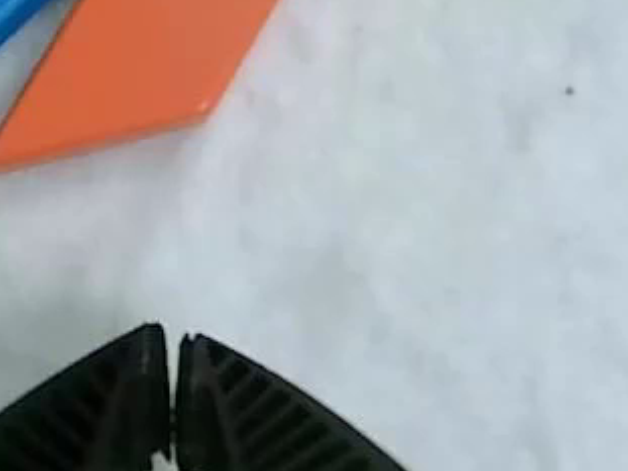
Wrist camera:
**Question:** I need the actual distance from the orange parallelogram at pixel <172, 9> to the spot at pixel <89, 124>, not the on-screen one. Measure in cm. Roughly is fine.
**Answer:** 2 cm

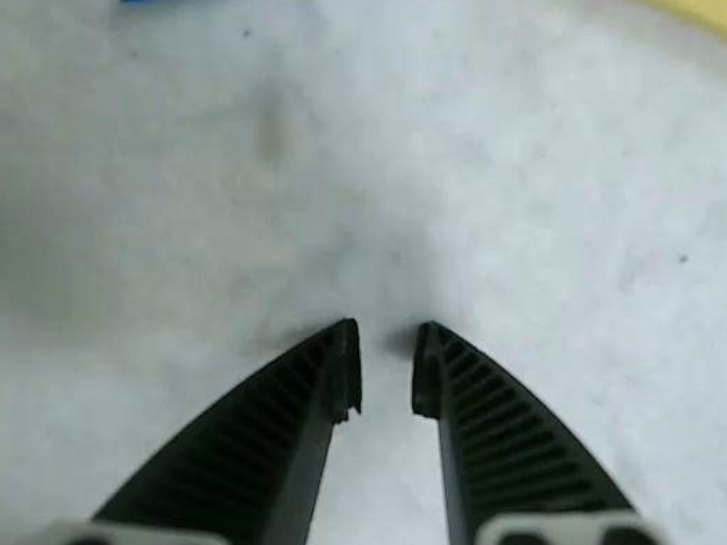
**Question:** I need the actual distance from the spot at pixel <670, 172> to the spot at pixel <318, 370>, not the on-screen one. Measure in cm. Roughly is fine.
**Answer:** 7 cm

